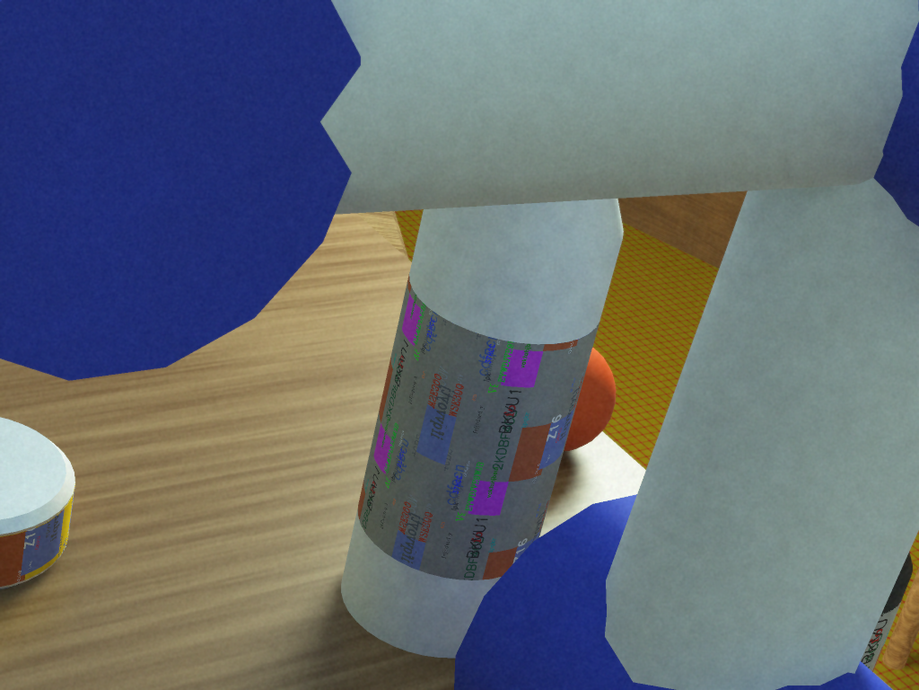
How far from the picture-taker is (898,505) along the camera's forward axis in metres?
0.522

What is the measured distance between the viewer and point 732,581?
53.2 centimetres

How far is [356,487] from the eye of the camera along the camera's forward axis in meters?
0.861

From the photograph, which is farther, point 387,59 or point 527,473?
point 527,473

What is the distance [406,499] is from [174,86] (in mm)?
367

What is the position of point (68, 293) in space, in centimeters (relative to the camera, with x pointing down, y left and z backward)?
(-1.1, 8.4, -40.1)

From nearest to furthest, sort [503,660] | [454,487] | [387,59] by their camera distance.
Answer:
[387,59], [503,660], [454,487]

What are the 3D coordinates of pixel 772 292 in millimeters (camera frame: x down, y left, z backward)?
(-14, -84, -506)

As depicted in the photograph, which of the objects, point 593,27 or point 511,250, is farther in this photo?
point 511,250

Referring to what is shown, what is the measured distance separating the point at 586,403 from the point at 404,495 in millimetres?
178

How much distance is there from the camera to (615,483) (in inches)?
35.83

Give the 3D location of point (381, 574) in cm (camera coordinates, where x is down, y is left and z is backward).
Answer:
(9.3, 3.1, -75.6)

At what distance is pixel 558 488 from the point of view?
2.939 feet

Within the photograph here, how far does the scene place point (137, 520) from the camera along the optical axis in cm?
80.4

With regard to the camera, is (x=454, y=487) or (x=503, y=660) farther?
(x=454, y=487)

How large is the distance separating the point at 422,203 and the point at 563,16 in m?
0.057

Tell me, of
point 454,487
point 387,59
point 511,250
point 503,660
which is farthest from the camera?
point 454,487

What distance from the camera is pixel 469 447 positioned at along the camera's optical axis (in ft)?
2.350

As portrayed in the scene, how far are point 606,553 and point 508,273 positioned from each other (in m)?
0.130

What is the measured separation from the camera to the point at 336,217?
43.36 inches

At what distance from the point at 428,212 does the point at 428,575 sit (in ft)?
0.487

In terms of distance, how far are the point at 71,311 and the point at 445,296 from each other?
0.302 m

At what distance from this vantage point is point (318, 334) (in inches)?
38.44
